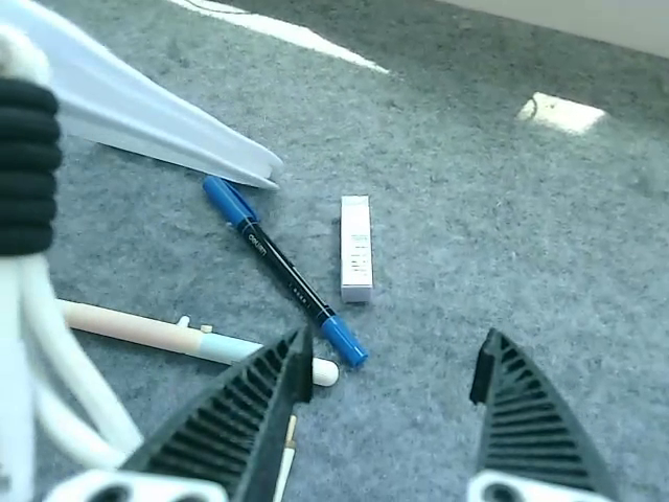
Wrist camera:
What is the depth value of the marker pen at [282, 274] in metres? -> 0.236 m
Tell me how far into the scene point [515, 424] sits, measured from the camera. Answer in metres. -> 0.091 m
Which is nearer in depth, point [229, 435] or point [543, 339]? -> Point [229, 435]
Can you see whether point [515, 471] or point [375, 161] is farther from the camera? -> Point [375, 161]
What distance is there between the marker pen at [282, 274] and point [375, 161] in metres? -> 0.103 m
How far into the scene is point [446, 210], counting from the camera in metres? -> 0.273 m
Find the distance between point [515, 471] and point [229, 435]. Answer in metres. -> 0.051 m
